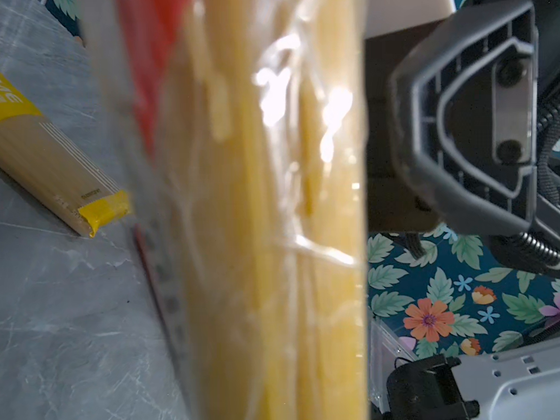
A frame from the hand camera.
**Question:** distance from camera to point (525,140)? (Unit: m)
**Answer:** 0.105 meters

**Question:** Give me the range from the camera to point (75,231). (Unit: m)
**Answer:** 0.353 meters

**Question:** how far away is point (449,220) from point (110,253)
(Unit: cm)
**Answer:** 35.3 centimeters

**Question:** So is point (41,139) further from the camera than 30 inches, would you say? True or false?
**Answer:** false

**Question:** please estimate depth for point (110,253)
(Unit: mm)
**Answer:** 376 millimeters

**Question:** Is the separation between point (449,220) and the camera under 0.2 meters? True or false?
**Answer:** true

